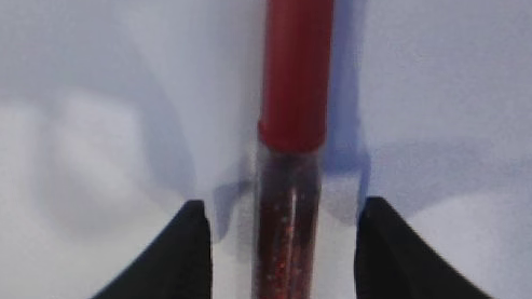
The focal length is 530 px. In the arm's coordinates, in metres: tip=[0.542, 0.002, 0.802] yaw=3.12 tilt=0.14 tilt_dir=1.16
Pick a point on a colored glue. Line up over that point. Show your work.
Colored glue: pixel (290, 189)
Going straight down, the gripper lands at: (281, 214)
Offset right in the image ~ 0.003 m
Offset up in the image ~ 0.011 m
Image right, in the arm's axes = (cos(yaw), sin(yaw)) = (cos(3.12), sin(3.12)) = (-1.000, 0.022)
Image up, in the arm's axes = (-sin(yaw), cos(yaw)) = (-0.022, -1.000)
Move = offset right * image right + offset up * image up = 0.003 * (-1.000, 0.022) + 0.011 * (-0.022, -1.000) = (-0.003, -0.011) m
Target = tip + move = (0.542, 0.002) + (-0.003, -0.011) = (0.539, -0.009) m
Distance to move = sqrt((-0.003)**2 + (-0.011)**2) = 0.011 m
Lined up before the move (within 0.02 m)? 0.011 < 0.02, so yes
